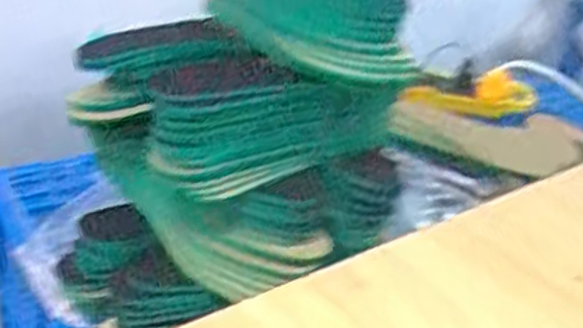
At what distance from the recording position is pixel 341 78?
0.738 metres

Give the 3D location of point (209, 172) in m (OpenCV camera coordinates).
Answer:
(-0.073, 0.007, 0.734)

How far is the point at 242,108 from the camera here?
71.3cm

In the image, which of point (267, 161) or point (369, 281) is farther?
point (267, 161)

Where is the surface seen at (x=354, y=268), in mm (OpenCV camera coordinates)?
(45, 75, 593)

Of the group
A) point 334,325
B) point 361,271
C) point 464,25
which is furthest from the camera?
point 464,25

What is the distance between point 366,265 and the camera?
0.601m

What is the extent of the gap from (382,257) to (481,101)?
794 mm

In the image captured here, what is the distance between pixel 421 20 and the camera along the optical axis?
194.4 centimetres

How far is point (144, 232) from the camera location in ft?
2.668

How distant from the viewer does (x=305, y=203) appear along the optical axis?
2.488ft

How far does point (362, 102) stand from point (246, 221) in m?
0.150

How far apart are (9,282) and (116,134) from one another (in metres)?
0.596

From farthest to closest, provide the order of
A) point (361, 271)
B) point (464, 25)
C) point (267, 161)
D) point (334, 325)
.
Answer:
point (464, 25), point (267, 161), point (361, 271), point (334, 325)

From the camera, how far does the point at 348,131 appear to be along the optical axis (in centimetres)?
76.7

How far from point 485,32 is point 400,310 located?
1551mm

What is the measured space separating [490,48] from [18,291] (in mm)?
1262

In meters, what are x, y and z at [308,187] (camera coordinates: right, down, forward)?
(0.015, 0.022, 0.761)

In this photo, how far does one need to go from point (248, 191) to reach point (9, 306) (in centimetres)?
73.2

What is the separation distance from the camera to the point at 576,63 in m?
1.936

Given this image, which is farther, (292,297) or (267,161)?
(267,161)

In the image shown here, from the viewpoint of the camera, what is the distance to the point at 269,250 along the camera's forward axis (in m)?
0.769

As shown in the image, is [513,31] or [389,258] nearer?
[389,258]
